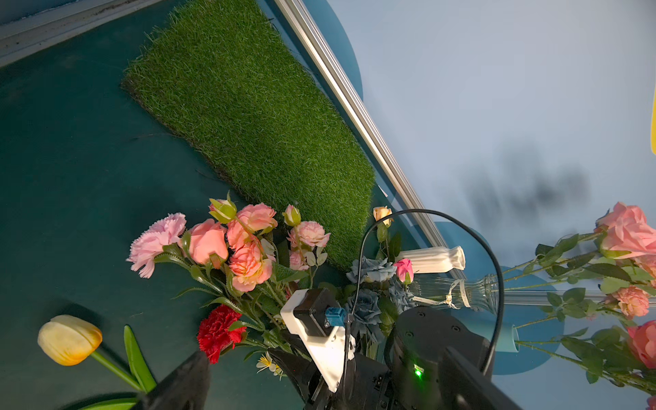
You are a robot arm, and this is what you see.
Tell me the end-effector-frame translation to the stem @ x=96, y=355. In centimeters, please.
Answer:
Left by 22.7 centimetres, then down by 12.6 centimetres, then forward by 8.5 centimetres
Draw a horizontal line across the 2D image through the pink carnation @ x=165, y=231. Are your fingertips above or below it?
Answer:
Below
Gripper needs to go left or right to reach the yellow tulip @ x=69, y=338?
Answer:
Left
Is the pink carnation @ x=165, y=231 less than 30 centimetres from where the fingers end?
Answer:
Yes
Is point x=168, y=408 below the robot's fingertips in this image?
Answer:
Yes
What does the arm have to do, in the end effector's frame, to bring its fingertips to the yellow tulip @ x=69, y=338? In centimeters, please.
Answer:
Left by 23.1 centimetres, then down by 9.3 centimetres, then forward by 7.8 centimetres
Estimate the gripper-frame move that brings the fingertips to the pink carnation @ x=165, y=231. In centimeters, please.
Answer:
Left by 16.7 centimetres, then down by 3.0 centimetres, then forward by 14.9 centimetres
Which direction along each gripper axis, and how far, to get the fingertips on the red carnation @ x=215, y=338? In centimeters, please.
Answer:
Left by 12.7 centimetres, then down by 14.8 centimetres, then forward by 12.0 centimetres
